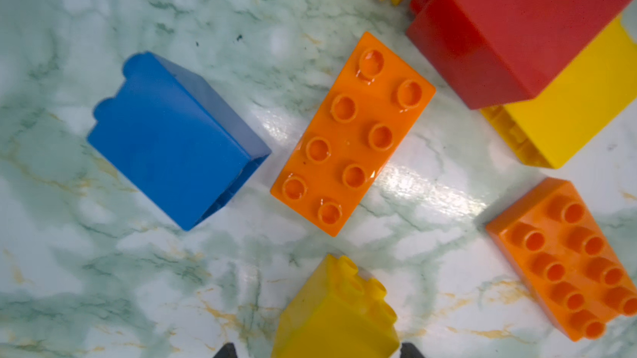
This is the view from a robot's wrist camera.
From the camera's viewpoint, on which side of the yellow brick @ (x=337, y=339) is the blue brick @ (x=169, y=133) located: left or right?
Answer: left
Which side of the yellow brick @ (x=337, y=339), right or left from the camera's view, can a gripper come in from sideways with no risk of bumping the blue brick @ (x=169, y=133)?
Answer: right
